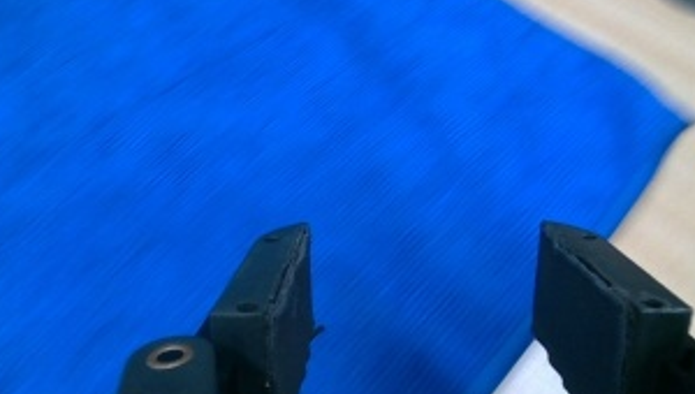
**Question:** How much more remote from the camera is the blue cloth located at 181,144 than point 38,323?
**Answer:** 3.5 cm

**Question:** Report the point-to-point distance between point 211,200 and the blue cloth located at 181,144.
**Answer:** 2.6 cm

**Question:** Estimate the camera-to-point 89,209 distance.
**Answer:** 16.2 cm

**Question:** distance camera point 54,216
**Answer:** 16.0 cm

